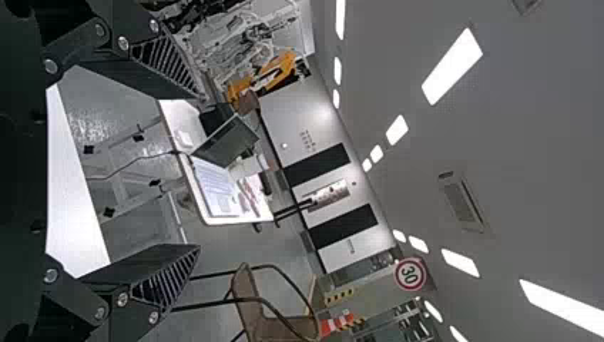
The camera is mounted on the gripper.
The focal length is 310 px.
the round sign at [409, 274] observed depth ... 4.52 metres
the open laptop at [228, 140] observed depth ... 1.26 metres
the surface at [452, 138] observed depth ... 3.65 metres
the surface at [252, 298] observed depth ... 1.64 metres
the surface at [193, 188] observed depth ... 1.06 metres
